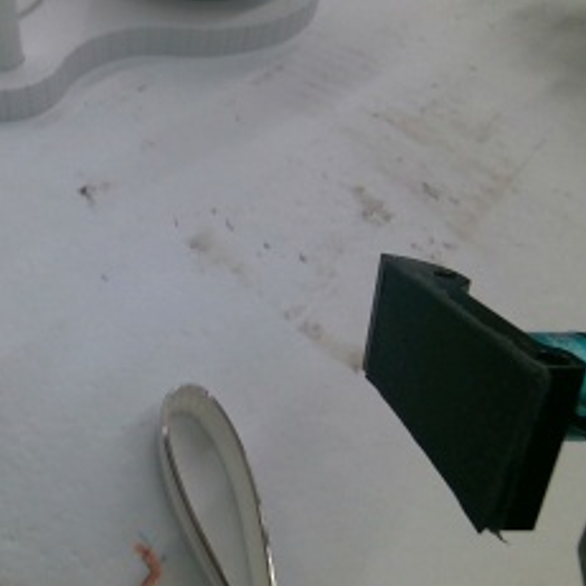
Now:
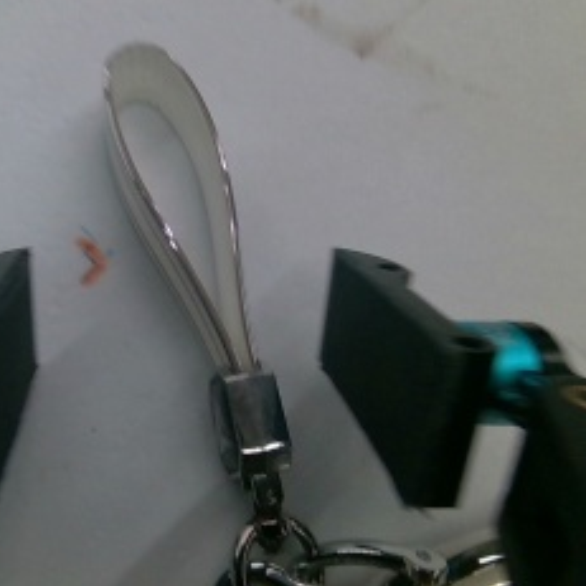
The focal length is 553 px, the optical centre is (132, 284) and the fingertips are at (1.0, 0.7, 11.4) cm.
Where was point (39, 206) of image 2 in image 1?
[104, 512]
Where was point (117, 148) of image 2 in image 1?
[164, 456]
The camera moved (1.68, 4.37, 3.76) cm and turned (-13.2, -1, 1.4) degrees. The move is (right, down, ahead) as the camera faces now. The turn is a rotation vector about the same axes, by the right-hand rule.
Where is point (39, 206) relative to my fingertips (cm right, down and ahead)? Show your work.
Same point in image 1: (104, 512)
Lens distortion: small
Without the rotation = (104, 512) rotated by (13.2, 1, -1.4) degrees = (119, 374)
Disparity in y = 374 − 206 = 168 px
Pixels from centre = 374 − 284 = 90 px
Depth = (focal length × move down − pixels from centre × move ahead) ÷ disparity = (553 × 4.37 − 90 × 3.76) ÷ 168 = (2416.61 − 338.4) ÷ 168 = 2078.21 ÷ 168 = 12.4 cm
Right of the camera = (x − centre x) × depth ÷ focal length = (39 − 132) × 12.4 ÷ 553 = -2.1 cm
Down from the camera = (y − centre y) × depth ÷ focal length = (206 − 284) × 12.4 ÷ 553 = -1.7 cm
Offset = (right, down, depth) − fingertips = (-2.1, -1.7, 12.4) − (1.0, 0.7, 11.4) = (-3.1, -2.4, 1.0) cm
If I closed now, would that point be between the fingertips? no
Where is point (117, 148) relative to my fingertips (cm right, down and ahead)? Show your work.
Same point in image 1: (164, 456)
Lens distortion: small
Without the rotation = (164, 456) rotated by (13.2, 1, -1.4) degrees = (175, 323)
Disparity in y = 323 − 148 = 175 px
Pixels from centre = 323 − 284 = 39 px
Depth = (focal length × move down − pixels from centre × move ahead) ÷ disparity = (553 × 4.37 − 39 × 3.76) ÷ 175 = (2416.61 − 146.64) ÷ 175 = 2269.97 ÷ 175 = 13.0 cm
Right of the camera = (x − centre x) × depth ÷ focal length = (117 − 132) × 13.0 ÷ 553 = -0.4 cm
Down from the camera = (y − centre y) × depth ÷ focal length = (148 − 284) × 13.0 ÷ 553 = -3.2 cm
Offset = (right, down, depth) − fingertips = (-0.4, -3.2, 13.0) − (1.0, 0.7, 11.4) = (-1.4, -3.9, 1.6) cm
If I closed now, would that point be between the fingertips? no
